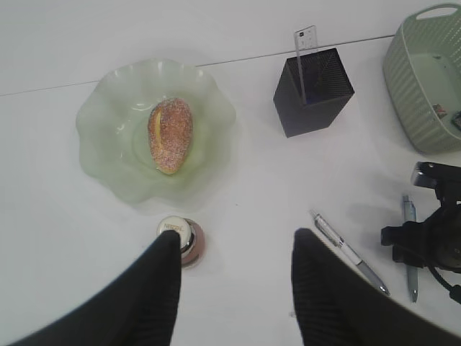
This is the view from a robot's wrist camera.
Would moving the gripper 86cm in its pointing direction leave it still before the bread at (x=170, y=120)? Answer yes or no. no
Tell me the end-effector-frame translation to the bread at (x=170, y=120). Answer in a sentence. You'd move 8.7cm to the left, 4.9cm down and 37.0cm forward.
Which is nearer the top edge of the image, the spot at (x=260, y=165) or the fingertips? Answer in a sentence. The spot at (x=260, y=165) is closer to the top edge than the fingertips.
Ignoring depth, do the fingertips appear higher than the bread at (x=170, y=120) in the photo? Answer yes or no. No.
